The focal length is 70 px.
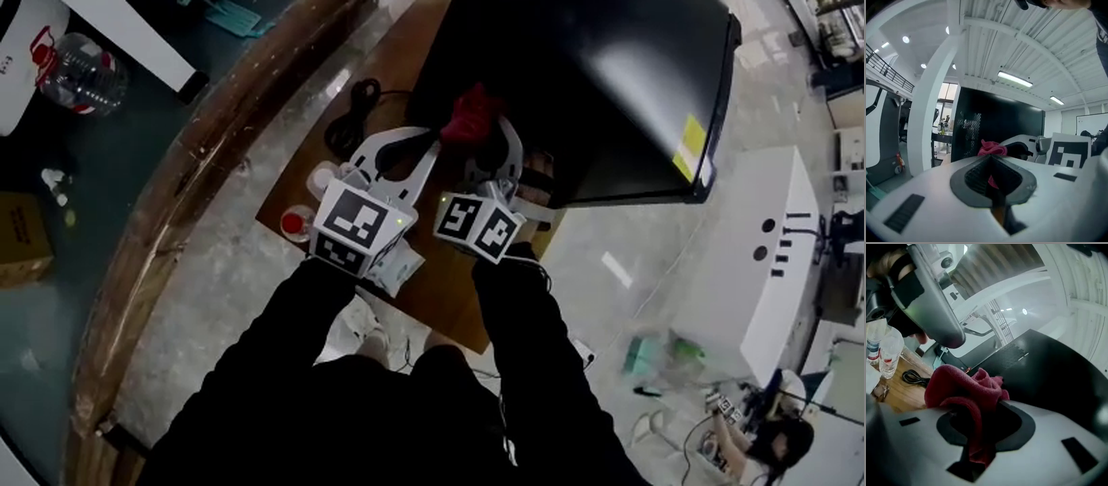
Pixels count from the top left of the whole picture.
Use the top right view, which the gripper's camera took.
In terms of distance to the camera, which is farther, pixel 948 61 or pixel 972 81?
pixel 972 81

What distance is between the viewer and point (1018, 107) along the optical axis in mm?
248

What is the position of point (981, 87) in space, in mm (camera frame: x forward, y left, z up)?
(3335, 301, 1680)

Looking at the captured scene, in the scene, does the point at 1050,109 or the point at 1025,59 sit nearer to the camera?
the point at 1025,59

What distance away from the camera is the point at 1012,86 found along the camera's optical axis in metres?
2.831

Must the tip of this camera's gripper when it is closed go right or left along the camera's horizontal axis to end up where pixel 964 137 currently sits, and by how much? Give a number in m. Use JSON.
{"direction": "left", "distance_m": 0.078}

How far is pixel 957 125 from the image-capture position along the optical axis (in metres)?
0.196

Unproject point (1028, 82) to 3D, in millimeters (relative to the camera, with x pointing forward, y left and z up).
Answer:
(1900, -1309, 1228)

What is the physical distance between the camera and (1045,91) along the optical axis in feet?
8.337

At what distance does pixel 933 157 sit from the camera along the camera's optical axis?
116.3 cm

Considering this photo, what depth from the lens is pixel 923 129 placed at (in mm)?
708

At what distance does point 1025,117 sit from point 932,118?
1.118 metres

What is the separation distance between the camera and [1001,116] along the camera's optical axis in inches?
9.07

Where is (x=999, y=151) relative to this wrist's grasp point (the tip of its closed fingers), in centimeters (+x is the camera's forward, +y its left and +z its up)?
(3.3, -1.4, -1.5)

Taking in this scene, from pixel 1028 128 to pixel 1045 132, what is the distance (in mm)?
5624

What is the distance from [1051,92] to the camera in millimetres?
2432

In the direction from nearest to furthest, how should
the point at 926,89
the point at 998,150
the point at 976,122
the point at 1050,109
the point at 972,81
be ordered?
1. the point at 998,150
2. the point at 976,122
3. the point at 926,89
4. the point at 972,81
5. the point at 1050,109

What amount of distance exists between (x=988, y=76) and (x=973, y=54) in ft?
3.408

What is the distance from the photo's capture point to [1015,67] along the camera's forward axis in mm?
1796

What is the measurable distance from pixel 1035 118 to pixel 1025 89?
3.296 metres

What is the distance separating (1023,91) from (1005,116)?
3466 mm

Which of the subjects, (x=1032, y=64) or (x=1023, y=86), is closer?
(x=1032, y=64)

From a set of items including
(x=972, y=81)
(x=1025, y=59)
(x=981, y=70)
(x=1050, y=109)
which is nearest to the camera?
(x=1025, y=59)

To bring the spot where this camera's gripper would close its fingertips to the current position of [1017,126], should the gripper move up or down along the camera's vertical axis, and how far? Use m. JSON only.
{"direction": "up", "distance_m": 0.029}

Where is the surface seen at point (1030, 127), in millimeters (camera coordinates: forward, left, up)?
(264, -179, -27)

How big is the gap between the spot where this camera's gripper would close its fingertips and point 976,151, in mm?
120

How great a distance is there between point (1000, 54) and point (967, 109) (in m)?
2.150
